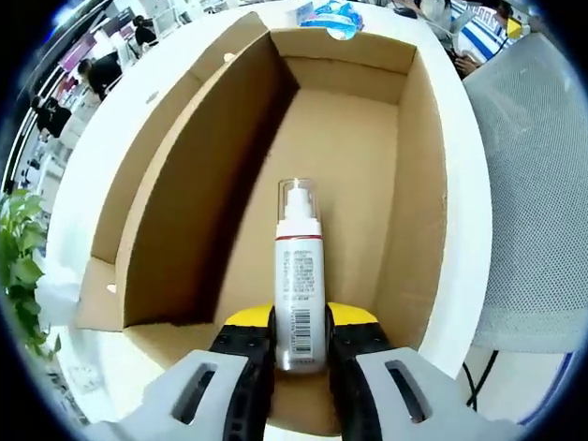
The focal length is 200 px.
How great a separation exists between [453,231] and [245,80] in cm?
24.2

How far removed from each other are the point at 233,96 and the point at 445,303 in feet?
0.867

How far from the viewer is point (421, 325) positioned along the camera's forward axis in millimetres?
62

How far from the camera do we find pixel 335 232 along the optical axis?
0.162 metres

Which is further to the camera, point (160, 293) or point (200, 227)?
point (200, 227)

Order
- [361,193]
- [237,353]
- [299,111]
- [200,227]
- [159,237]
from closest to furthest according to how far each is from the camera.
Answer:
[237,353] < [159,237] < [200,227] < [361,193] < [299,111]

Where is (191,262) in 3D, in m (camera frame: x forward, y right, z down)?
(0.139, -0.081, 0.033)

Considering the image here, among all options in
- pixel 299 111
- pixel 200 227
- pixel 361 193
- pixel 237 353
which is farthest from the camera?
pixel 299 111

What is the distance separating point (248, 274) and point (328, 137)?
15.1cm

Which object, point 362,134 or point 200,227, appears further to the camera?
point 362,134

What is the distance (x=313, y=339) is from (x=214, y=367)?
5.4 centimetres

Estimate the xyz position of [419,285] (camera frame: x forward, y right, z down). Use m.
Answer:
(0.076, 0.059, 0.031)

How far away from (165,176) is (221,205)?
0.065 metres

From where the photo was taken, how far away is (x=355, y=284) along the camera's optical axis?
14.9cm

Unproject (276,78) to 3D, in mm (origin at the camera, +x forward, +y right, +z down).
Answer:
(178, -21, -158)

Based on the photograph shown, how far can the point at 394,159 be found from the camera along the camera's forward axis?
0.171 m

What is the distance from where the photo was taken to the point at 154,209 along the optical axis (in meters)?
0.099

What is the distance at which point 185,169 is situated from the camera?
0.116m

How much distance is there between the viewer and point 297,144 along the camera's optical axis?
18.8cm

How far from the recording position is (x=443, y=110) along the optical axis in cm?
18.4

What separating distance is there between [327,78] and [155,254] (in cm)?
23.7

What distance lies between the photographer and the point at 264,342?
71 millimetres
